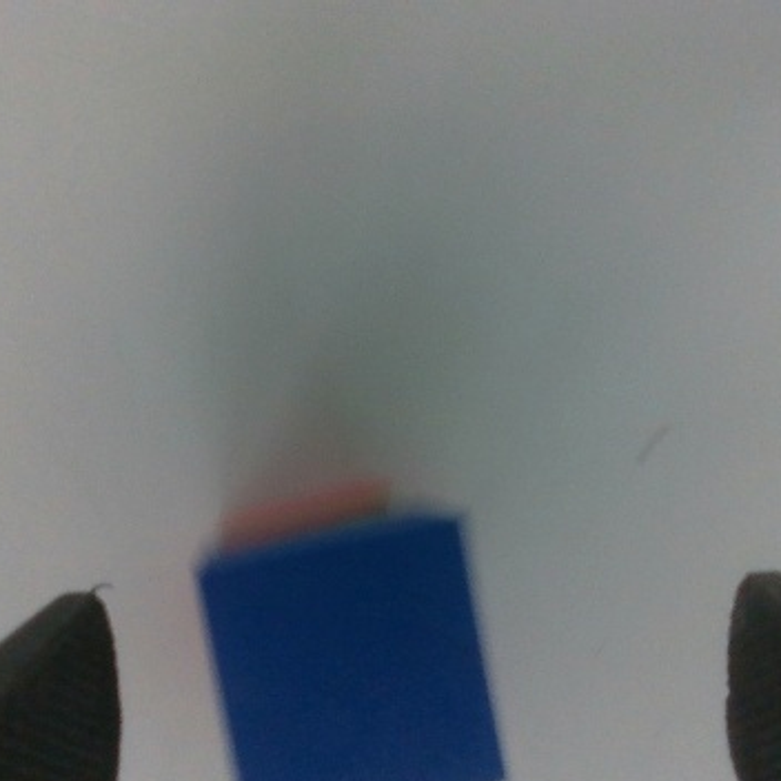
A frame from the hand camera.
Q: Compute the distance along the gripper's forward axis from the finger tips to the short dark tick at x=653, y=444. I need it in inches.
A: approx. 8.5 in
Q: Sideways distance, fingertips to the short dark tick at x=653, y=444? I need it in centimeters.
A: right: 8.7 cm
